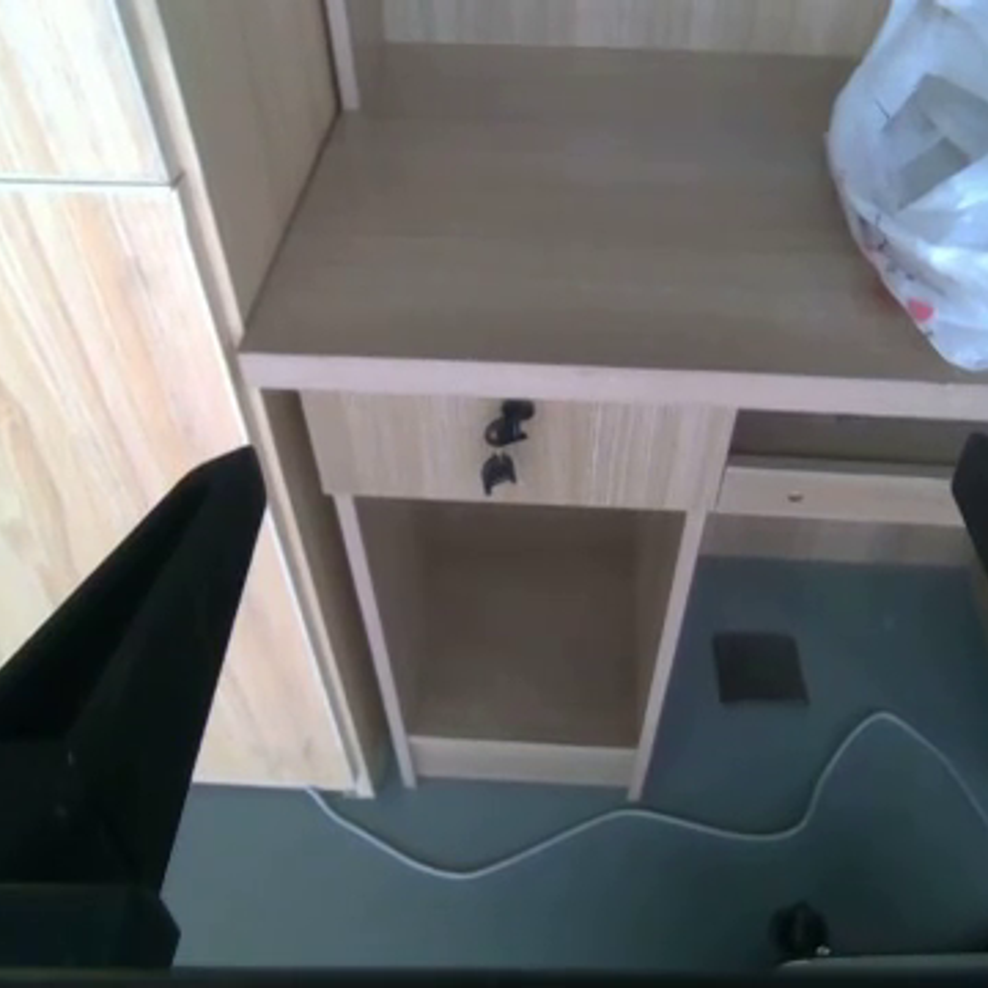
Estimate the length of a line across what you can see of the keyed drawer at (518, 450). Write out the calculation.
Actual span: about 27.3 cm
Edges: (314, 441), (723, 460)
Apparent span = sqrt((723 - 314)^2 + (460 - 441)^2) = 409 px
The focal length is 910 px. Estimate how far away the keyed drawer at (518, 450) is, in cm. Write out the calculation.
Depth = focal length * actual span / apparent span = 910 * 27.3 / 409 = 60.7 cm
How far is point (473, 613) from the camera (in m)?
1.044
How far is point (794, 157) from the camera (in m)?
0.694
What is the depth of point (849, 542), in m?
1.202
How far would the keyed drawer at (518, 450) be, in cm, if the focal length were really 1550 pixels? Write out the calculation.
Depth = focal length * actual span / apparent span = 1550 * 27.3 / 409 = 103.5 cm
